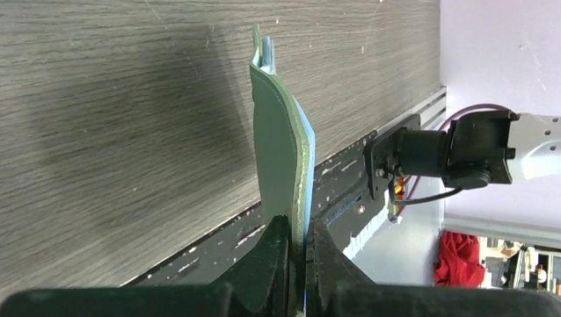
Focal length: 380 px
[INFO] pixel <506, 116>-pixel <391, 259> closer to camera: Pixel <506, 116>
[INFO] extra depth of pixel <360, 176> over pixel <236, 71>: 175 mm
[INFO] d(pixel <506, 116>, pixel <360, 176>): 177 mm
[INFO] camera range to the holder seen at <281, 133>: 136 mm
